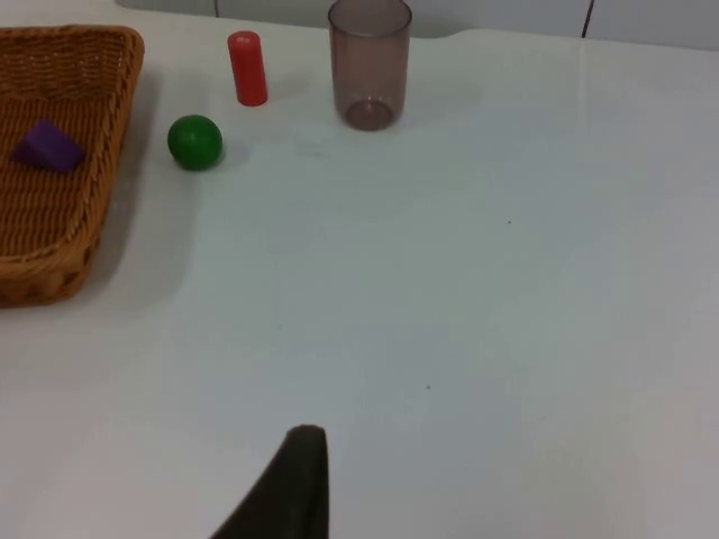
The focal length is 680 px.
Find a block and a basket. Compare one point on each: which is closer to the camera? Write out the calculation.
Block: pixel (47, 146), depth ≈ 55.5 cm
Basket: pixel (45, 276), depth ≈ 45.2 cm
Compare the depths: 45.2 < 55.5
Answer: basket
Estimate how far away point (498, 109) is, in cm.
65.0
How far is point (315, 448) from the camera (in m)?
0.10
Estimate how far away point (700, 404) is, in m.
0.43
